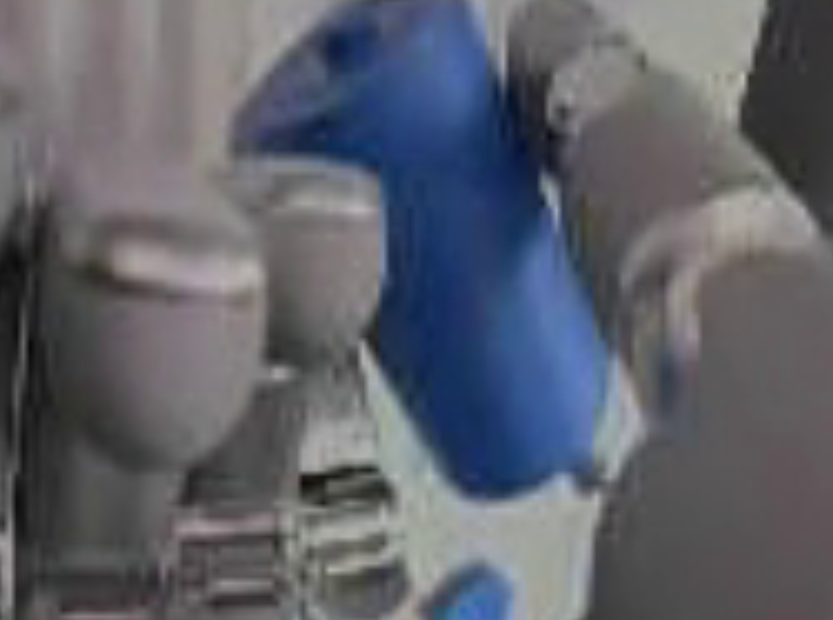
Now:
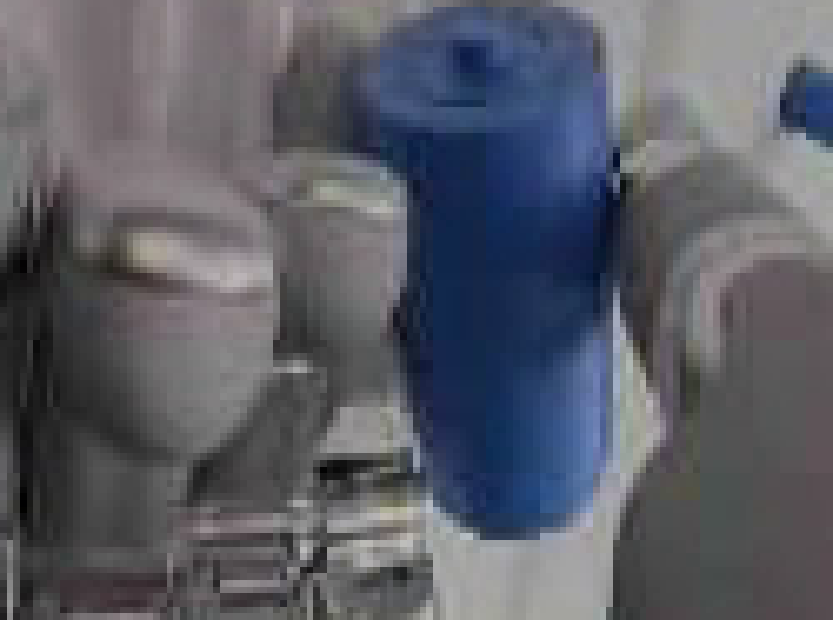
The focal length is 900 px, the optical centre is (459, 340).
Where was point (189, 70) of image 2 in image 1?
out of view
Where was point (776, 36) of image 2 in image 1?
out of view
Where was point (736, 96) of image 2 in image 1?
out of view
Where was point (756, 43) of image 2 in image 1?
out of view
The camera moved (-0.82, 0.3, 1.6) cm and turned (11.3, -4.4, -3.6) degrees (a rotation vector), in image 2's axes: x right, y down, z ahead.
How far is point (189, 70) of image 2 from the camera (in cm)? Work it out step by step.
Same point in image 1: out of view, so can't triangulate
Depth by eye ≈ 12.6 cm
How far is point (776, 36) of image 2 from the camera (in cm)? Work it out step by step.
Same point in image 1: out of view, so can't triangulate
Depth by eye ≈ 21.5 cm
